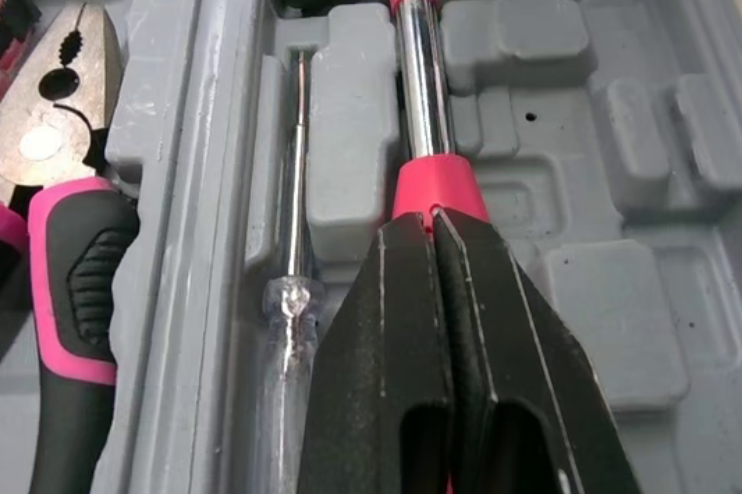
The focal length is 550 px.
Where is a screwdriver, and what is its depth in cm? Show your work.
Position in the image: (293, 298)
Edges: (264, 305), (319, 311)
Size in the image = √((319 − 264)² + (311 − 305)²) = 55 px
Physical size ≈ 1.1 cm
Depth = focal length × physical size / size in the image = 550 × 1.1 / 55 = 11.0 cm
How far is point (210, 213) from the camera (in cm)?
10.6
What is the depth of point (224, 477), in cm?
8.9
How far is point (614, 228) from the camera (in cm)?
11.6
